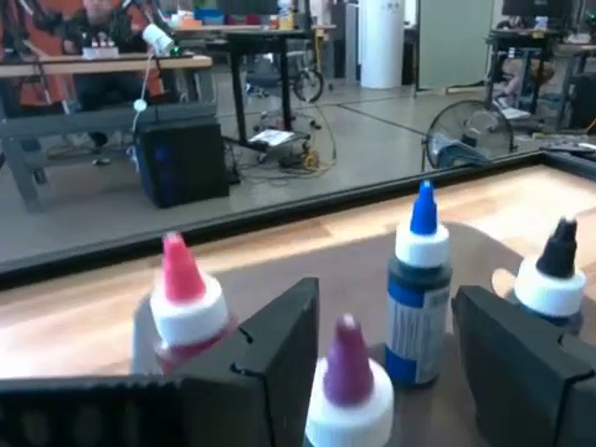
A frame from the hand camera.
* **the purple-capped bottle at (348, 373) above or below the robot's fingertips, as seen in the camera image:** Below
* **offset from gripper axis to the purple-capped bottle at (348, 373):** Left 0.5 inches / down 1.8 inches
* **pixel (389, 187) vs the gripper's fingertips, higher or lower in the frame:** Higher
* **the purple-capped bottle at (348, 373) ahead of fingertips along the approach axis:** 1.0 inches
